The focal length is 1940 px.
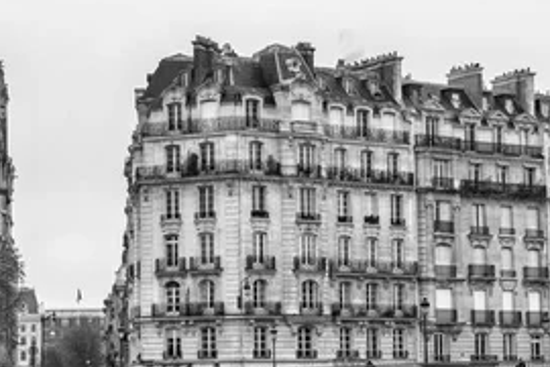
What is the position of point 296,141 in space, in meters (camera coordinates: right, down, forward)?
(0.78, -1.53, 71.33)

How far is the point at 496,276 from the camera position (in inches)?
2999

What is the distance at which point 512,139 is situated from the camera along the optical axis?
255 ft

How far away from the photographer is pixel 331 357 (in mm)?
71176

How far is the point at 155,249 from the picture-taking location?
7033 cm

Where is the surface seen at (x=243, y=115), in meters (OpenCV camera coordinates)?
(-1.15, -2.47, 70.48)

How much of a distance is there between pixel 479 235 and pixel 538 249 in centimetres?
313

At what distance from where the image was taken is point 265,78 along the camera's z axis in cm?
7315

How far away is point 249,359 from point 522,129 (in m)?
16.2

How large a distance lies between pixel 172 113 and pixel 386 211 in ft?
29.8

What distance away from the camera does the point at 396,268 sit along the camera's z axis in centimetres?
7350

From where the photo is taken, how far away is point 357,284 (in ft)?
238

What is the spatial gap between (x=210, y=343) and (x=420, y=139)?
12.0 meters

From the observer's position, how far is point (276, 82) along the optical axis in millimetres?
72286

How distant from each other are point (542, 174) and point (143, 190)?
17263 millimetres

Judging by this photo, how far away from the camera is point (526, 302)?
253 ft

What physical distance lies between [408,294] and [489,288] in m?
3.98

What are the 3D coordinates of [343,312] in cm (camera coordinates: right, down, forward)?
(252, 478, 7175)
